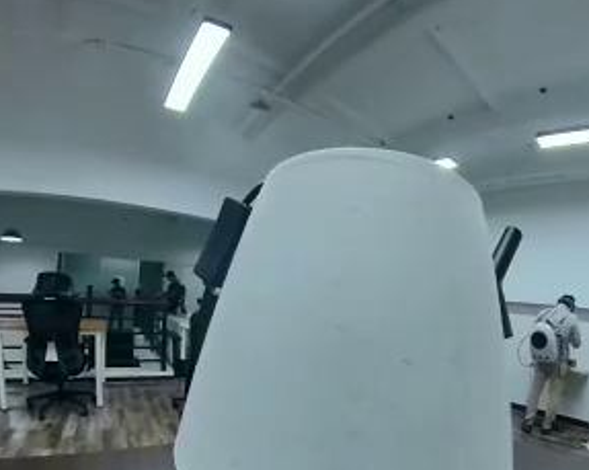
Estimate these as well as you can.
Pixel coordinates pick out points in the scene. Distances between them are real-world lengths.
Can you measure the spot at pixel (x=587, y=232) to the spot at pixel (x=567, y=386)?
approx. 1.835 m
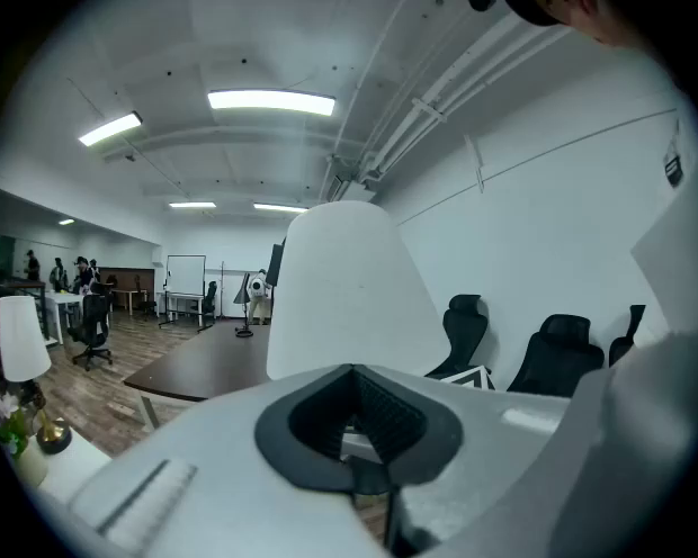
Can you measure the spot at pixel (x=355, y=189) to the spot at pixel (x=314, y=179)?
approx. 1.156 m
